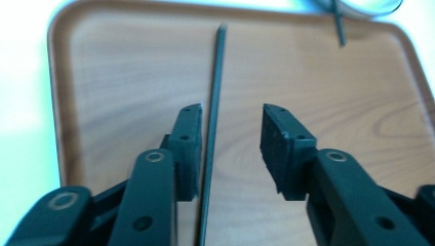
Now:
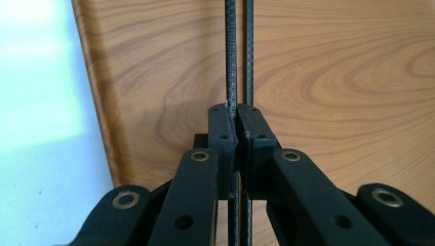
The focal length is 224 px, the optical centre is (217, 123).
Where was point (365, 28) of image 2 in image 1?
[332, 93]
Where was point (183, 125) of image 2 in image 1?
hidden
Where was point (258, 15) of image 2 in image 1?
[224, 89]
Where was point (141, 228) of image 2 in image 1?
on the gripper
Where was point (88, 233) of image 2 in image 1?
on the gripper
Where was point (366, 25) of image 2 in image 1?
[333, 90]
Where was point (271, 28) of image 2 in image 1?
[236, 100]
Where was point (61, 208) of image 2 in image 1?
out of view
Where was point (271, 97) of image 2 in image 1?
[230, 166]
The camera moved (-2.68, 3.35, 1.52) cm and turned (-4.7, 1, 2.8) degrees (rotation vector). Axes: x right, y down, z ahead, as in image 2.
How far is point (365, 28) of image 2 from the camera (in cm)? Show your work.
Match in image 1: (332, 93)
Lens distortion: small
With the camera's turn undone = (332, 93) rotated by (4.7, -1, -2.8) degrees = (327, 69)
Shift in y = 69 - 28 = 41 px
Pixels from centre = 69 - 123 = -54 px
Depth = (focal length * move down - pixels from centre * move ahead) / shift = (224 * 3.35 - (-54) * 1.52) / 41 = (750.4 - (-82.08)) / 41 = 832.48 / 41 = 20.3 cm
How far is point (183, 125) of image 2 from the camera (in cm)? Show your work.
Match in image 1: hidden, so can't triangulate
Depth ~ 11.9 cm
